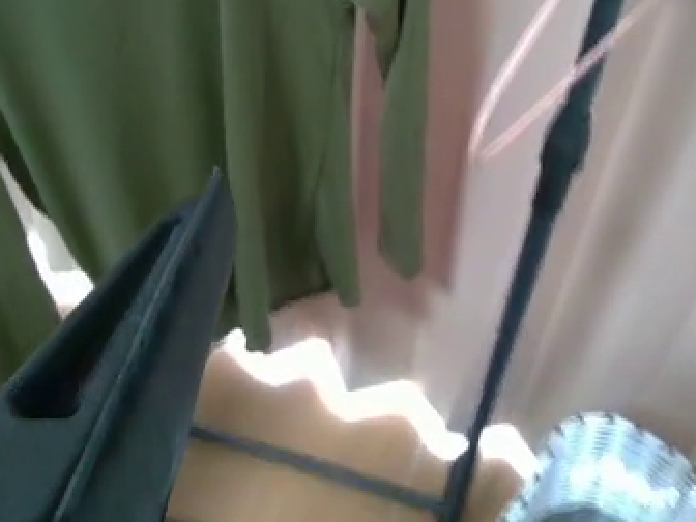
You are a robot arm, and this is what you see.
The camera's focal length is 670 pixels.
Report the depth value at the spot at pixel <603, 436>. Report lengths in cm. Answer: 65.5 cm
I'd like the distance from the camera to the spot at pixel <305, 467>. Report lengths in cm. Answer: 102.1 cm
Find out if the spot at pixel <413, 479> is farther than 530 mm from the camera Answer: yes
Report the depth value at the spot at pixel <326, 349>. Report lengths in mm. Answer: 1137 mm
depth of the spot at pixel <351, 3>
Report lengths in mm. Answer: 581 mm
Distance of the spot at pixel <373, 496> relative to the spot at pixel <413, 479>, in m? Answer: 0.063 m
